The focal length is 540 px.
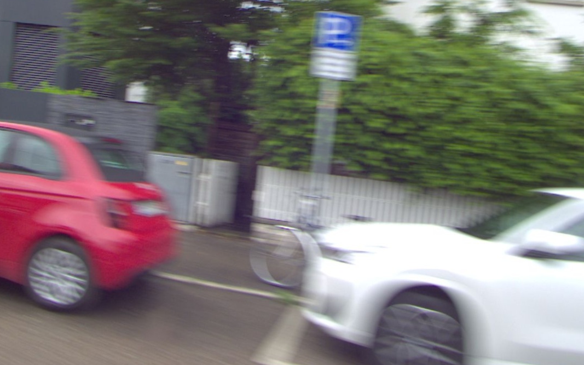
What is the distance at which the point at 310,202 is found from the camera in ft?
28.3

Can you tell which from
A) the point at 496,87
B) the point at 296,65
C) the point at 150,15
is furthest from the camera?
the point at 150,15

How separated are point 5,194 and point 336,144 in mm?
4773

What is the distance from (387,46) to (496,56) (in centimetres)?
172

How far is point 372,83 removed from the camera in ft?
26.3

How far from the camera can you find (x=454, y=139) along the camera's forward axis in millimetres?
7949

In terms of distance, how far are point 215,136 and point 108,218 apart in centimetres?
661

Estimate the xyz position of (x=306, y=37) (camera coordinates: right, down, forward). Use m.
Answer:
(0.21, -2.12, 8.15)

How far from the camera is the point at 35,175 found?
465 cm

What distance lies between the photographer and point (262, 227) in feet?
28.4

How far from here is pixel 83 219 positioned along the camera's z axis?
4.45 metres

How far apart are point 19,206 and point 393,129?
5.17 meters

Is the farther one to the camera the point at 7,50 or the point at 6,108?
the point at 7,50

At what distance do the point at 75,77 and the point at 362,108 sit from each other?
11.1 m

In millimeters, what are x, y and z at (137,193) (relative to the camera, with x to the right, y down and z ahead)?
(-1433, 104, 4940)

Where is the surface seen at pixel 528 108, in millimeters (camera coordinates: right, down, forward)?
(3220, -979, 7520)

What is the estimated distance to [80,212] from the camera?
4.48 meters

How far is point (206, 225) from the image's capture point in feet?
29.4

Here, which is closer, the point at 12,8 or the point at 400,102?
the point at 400,102

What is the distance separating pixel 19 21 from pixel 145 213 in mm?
13486

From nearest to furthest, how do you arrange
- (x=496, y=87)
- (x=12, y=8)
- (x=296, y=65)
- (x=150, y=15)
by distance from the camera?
(x=496, y=87) → (x=296, y=65) → (x=150, y=15) → (x=12, y=8)

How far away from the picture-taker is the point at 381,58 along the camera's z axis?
7.81m

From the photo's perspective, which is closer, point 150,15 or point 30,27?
point 150,15
